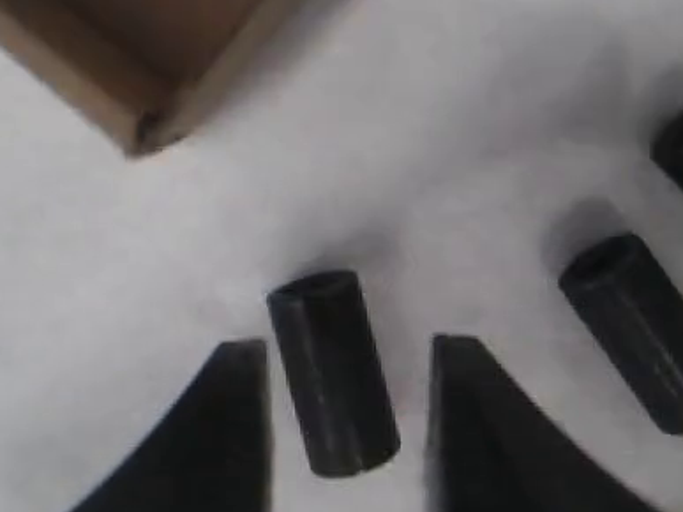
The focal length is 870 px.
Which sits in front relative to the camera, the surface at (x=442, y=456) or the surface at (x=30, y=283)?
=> surface at (x=442, y=456)
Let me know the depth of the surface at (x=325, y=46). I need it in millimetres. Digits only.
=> 168
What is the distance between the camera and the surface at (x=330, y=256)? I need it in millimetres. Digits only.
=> 174
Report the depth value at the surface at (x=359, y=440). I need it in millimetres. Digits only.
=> 164
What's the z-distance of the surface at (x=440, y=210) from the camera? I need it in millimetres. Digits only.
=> 174
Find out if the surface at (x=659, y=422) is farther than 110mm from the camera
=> Yes
